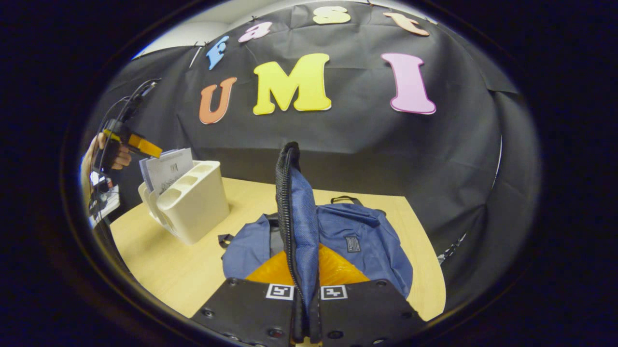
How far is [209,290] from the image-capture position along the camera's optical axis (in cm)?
22.0

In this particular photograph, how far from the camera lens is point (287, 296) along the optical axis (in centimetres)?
6.0

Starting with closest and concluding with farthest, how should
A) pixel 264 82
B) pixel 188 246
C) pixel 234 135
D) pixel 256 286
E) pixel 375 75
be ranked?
pixel 256 286
pixel 188 246
pixel 375 75
pixel 264 82
pixel 234 135

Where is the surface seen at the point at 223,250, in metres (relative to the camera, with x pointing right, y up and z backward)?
(-0.217, -0.184, -0.342)

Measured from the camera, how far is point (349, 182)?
0.637m

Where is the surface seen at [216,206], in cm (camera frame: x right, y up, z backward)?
(-27.6, -6.2, -42.8)

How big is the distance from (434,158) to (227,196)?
0.895m

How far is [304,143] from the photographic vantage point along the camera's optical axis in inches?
24.80

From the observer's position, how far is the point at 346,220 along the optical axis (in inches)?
15.27

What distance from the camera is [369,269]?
0.251 m

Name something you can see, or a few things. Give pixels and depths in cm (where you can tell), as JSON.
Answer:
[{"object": "bookshelf", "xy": [193, 207], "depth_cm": 33.4}, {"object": "wooden table", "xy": [164, 265]}, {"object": "books", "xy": [166, 168]}]

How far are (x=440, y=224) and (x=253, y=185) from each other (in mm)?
960

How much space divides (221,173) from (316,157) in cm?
59.5

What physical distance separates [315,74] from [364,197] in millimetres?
629

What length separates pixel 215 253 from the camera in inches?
12.89

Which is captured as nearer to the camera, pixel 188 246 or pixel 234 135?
pixel 188 246

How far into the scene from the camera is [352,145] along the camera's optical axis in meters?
0.570

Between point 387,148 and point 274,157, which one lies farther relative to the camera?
point 274,157
